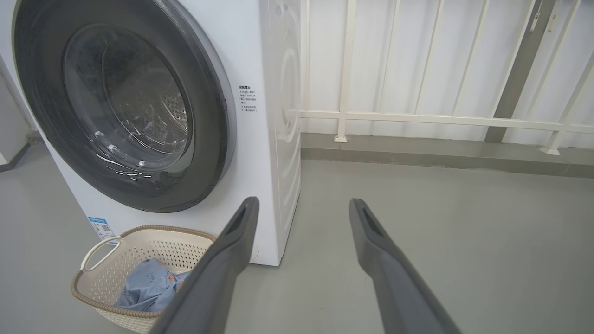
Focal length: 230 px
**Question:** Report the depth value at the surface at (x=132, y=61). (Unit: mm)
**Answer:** The camera is 445 mm from the surface at (x=132, y=61).

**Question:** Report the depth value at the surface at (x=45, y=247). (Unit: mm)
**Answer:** The camera is 700 mm from the surface at (x=45, y=247).

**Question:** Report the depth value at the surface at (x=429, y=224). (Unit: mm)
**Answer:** The camera is 756 mm from the surface at (x=429, y=224).

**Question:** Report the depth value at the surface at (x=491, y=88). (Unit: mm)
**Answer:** The camera is 1093 mm from the surface at (x=491, y=88).

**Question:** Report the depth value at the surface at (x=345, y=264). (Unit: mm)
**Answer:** The camera is 630 mm from the surface at (x=345, y=264).

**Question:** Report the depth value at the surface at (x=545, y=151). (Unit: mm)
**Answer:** The camera is 1070 mm from the surface at (x=545, y=151).

